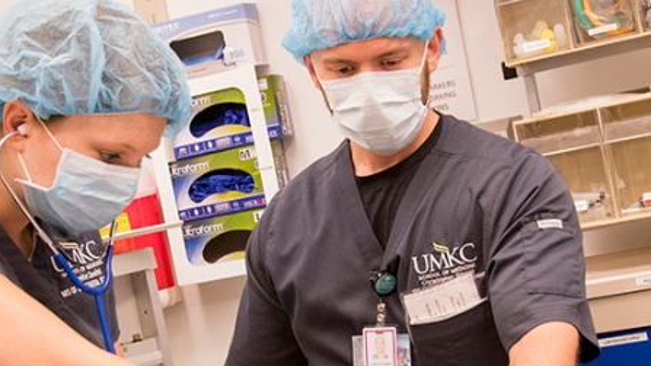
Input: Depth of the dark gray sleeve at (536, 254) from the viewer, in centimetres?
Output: 196.7 centimetres
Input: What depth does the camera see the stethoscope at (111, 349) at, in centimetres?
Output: 192.1 centimetres
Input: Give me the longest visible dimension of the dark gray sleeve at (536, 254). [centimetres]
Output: 27.3 centimetres
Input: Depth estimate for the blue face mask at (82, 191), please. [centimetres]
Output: 187.8 centimetres
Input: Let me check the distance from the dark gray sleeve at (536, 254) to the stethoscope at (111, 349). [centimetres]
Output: 55.7 centimetres
